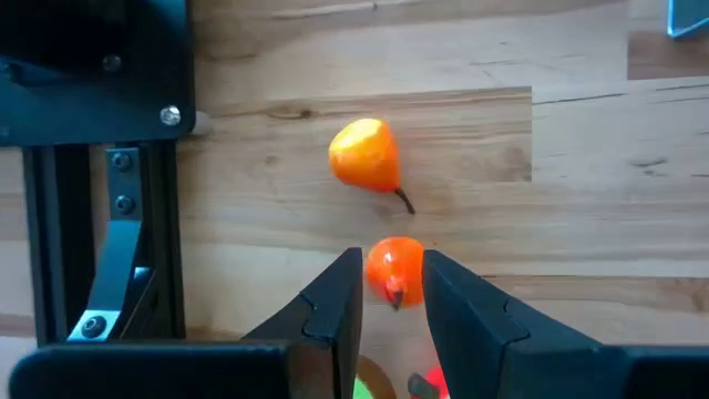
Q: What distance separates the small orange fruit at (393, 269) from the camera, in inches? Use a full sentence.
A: Seen from the camera, the small orange fruit at (393, 269) lies at a depth of 6.1 in.
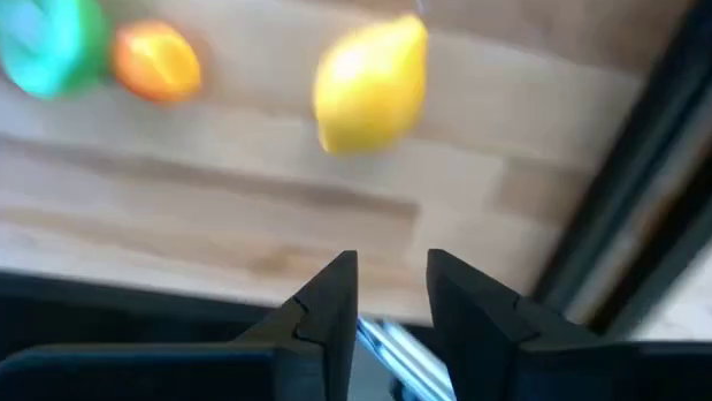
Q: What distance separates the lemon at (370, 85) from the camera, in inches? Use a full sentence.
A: Seen from the camera, the lemon at (370, 85) lies at a depth of 5.5 in.
